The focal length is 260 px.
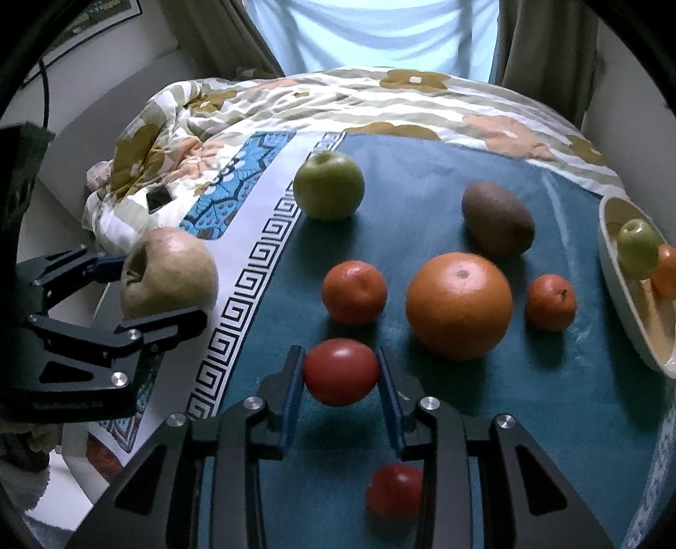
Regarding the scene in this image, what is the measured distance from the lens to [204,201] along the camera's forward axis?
232 millimetres

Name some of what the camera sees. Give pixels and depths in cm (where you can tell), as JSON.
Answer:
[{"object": "white oval bowl", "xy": [621, 291]}, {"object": "orange fruit", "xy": [667, 270]}, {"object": "floral duvet", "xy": [295, 105], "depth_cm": 71.0}, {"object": "kiwi", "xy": [498, 218], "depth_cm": 14.1}, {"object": "small green apple", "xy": [637, 249]}, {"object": "red tomato", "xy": [340, 372], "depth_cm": 10.0}]

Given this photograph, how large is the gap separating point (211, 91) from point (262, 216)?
4.058 ft

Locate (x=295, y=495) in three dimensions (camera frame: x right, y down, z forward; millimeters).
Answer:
(-24, 115, 109)

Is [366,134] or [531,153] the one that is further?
[531,153]

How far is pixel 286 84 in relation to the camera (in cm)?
77.9

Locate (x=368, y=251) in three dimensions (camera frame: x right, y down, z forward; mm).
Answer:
(21, -25, 177)

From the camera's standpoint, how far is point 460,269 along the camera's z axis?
0.115 meters

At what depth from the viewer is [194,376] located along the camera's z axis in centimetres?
14.9

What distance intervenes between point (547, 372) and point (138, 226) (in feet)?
2.671

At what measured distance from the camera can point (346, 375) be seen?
0.100 meters

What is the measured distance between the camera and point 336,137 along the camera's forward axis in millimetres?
261

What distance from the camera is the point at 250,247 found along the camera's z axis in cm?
19.4

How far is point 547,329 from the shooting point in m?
0.121

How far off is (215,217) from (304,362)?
178 millimetres

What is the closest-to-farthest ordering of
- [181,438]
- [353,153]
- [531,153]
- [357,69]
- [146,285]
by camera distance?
[181,438] → [146,285] → [353,153] → [531,153] → [357,69]

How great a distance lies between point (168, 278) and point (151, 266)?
0.046 ft

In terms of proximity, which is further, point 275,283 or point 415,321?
point 275,283
